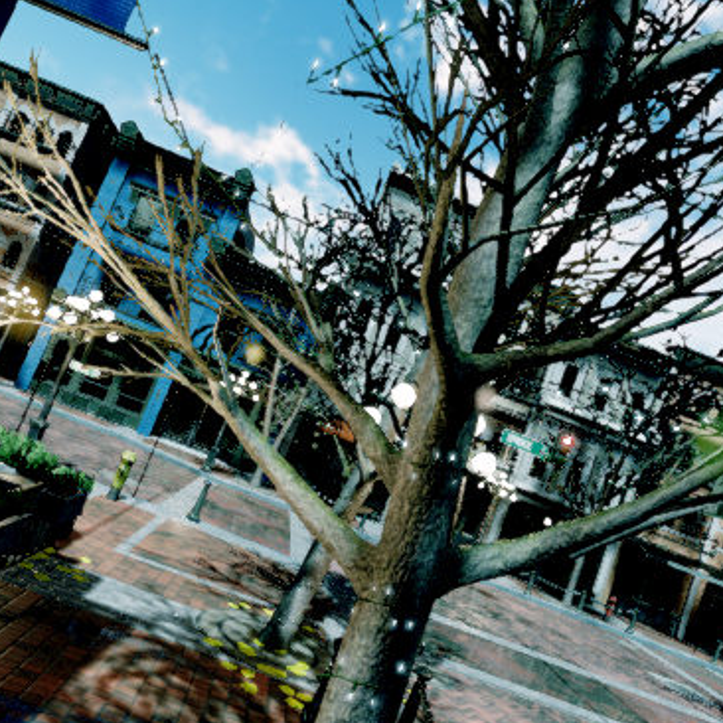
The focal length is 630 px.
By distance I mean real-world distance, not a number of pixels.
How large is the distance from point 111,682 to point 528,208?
526cm

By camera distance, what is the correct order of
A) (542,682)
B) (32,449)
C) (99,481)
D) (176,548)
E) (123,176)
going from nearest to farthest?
(32,449) < (176,548) < (542,682) < (99,481) < (123,176)

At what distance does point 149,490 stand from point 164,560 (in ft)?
19.4

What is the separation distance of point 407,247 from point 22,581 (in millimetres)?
22322

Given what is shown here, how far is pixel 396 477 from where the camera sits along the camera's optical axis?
8.84 ft

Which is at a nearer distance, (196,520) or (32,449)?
(32,449)

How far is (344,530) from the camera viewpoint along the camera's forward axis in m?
2.63

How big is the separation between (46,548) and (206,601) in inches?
85.3

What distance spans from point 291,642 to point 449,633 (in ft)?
18.1

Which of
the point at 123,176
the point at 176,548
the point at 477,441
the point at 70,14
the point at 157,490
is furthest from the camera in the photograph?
the point at 123,176

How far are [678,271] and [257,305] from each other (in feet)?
82.6

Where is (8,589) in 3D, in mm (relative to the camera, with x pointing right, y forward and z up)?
(-3680, 6491, -2382)

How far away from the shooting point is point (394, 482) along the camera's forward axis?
2744mm

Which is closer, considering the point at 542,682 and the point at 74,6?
the point at 74,6

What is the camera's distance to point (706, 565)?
89.3ft

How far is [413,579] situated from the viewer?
2.53 metres

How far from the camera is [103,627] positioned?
6.47 meters

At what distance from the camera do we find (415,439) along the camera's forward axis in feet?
8.68

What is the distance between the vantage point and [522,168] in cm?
276

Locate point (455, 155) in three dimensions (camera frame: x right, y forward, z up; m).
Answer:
(0.22, 1.49, 0.48)

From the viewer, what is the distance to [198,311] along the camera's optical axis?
2558cm

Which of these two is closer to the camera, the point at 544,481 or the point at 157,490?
the point at 157,490

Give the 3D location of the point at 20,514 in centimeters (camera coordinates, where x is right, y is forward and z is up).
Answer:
(-305, 558, -137)
